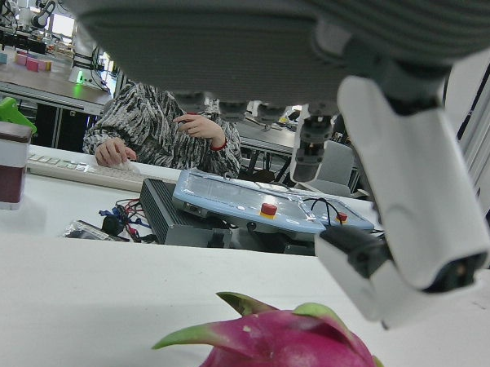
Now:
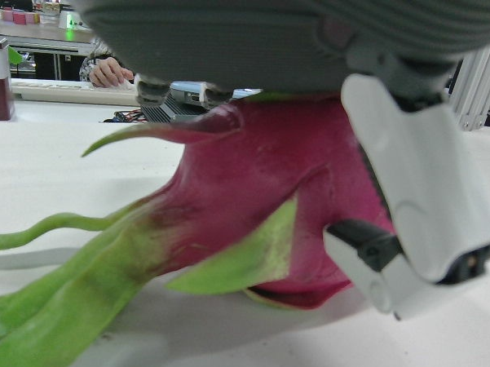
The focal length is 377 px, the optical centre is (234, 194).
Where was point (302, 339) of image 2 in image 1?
out of view
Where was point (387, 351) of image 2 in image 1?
out of view
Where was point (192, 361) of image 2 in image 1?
out of view
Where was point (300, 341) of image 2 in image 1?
out of view
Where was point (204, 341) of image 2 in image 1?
out of view
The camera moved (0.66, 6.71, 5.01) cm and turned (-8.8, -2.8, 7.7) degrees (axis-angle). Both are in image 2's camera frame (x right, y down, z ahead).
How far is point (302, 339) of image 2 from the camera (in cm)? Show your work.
In image 1: out of view, so can't triangulate
Depth by eye ≈ 16.8 cm
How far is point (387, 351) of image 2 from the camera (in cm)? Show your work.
In image 1: out of view, so can't triangulate
Depth by eye ≈ 16.7 cm
